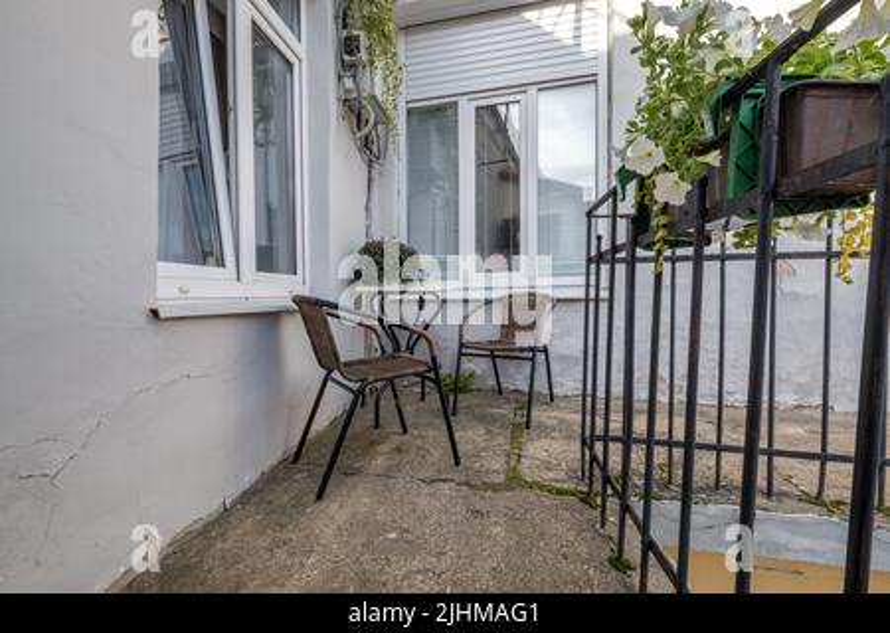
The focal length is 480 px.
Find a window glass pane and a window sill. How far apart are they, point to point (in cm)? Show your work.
Window glass pane: at (273, 157), depth ~ 223.1 cm
Window sill: at (489, 291), depth ~ 327.1 cm
Gap in the image plane ~ 122.9 cm
Depth gap = 327.1 - 223.1 = 104.0 cm
Total distance = sqrt(gap in the image plane**2 + depth gap**2) = sqrt(122.9**2 + 104.0**2) = 161.0 cm
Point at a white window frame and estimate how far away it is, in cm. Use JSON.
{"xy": [525, 175], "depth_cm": 326.2}
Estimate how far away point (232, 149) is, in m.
1.884
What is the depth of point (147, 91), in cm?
136.4
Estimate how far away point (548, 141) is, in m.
3.236
